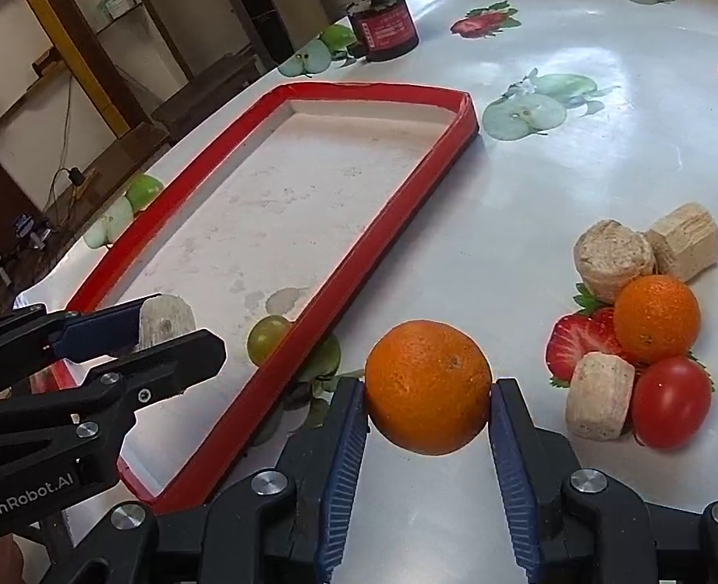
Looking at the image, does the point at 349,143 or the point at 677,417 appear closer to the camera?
the point at 677,417

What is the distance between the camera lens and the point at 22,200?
1.73 meters

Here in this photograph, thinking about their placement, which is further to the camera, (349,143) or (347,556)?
(349,143)

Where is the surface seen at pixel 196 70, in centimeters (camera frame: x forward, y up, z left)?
(199.6, 101.5, 79.5)

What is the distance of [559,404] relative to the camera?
0.18 m

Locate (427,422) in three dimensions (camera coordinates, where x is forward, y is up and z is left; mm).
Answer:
(112, -32, -16)

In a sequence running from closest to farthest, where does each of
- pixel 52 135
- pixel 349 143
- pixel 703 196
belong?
pixel 703 196
pixel 349 143
pixel 52 135

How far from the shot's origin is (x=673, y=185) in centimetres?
21.5

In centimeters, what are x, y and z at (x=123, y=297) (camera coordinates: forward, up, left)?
(34.7, -0.6, 18.7)

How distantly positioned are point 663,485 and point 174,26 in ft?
7.55

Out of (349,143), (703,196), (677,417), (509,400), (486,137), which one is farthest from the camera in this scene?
(349,143)

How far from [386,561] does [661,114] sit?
298 mm

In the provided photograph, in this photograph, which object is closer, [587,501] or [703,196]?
[587,501]

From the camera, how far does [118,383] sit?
138mm

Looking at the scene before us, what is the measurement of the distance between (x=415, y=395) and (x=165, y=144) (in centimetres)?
188.3

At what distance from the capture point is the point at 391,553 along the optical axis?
6.72 inches

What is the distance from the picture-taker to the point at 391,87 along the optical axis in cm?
32.4

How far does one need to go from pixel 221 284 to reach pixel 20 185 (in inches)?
81.23

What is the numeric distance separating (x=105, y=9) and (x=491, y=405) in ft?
7.22

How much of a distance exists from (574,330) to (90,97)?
85.92 inches

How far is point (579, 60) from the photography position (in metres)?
0.32

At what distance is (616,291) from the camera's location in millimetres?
179

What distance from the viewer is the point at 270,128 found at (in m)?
0.41
